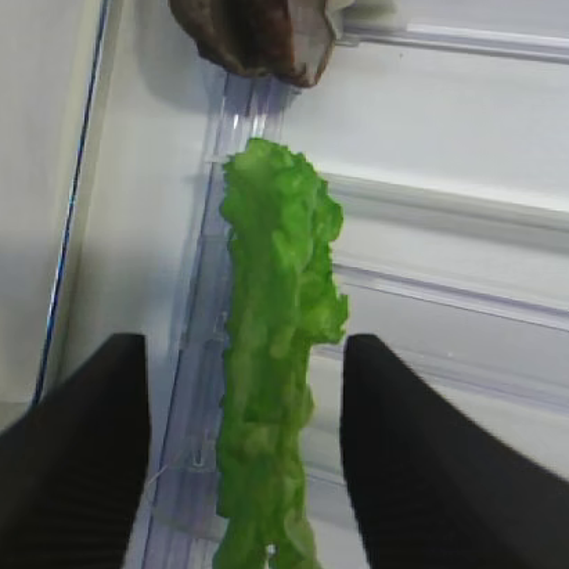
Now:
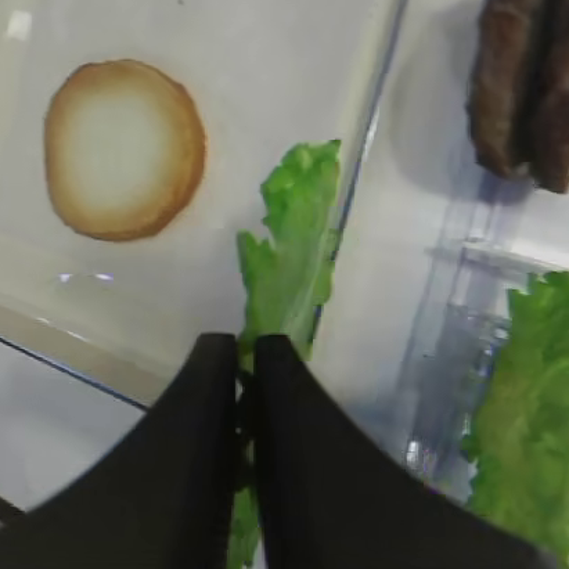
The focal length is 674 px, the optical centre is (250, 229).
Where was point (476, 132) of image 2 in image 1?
[178, 7]
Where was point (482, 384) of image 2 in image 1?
hidden
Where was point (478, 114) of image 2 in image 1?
out of view
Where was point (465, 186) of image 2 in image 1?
[223, 100]
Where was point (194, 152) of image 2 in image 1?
out of view
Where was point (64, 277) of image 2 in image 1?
out of view
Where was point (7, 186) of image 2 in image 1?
out of view
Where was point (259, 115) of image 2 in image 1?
out of view
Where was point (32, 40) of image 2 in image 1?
out of view
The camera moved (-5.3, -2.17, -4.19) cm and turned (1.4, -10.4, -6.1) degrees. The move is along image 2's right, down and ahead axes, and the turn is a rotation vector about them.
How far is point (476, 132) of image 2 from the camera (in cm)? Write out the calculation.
In image 1: (178, 7)
Lens distortion: small
Without the rotation = (178, 7) rotated by (-1.4, 10.4, 6.1) degrees = (324, 25)
Parallax in x = 324 − 476 = -152 px
Pixels from centre = 324 − 250 = 74 px
Depth = (focal length × move right − pixels from centre × move ahead) / parallax = (674 × (-5.3) − 74 × (-4.19)) / (-152) = (-3572.2 − (-310.06)) / (-152) = -3262.14 / (-152) = 21.5 cm
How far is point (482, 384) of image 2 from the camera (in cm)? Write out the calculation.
In image 1: hidden, so can't triangulate
Depth by eye ≈ 28.8 cm
